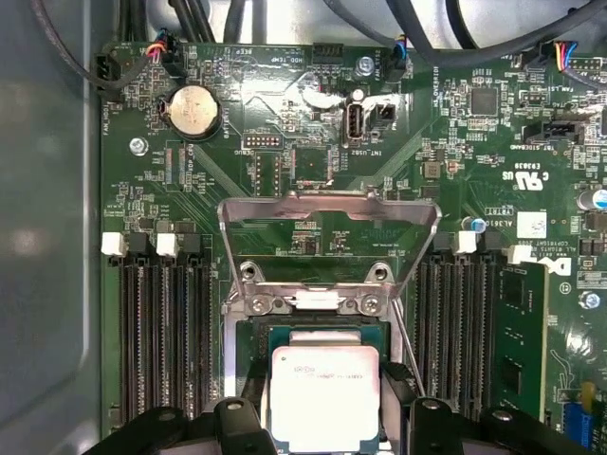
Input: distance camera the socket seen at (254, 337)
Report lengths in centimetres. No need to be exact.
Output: It's about 16 centimetres away.
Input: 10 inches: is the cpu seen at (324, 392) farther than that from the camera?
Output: No.
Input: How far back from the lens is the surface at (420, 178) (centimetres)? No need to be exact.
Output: Roughly 16 centimetres from the viewpoint.
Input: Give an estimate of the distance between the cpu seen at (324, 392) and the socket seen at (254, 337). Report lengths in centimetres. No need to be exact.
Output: That's roughly 4 centimetres.
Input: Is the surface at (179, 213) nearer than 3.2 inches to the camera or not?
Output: No.
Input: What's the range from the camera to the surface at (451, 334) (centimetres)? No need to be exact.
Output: Depth: 16 centimetres.
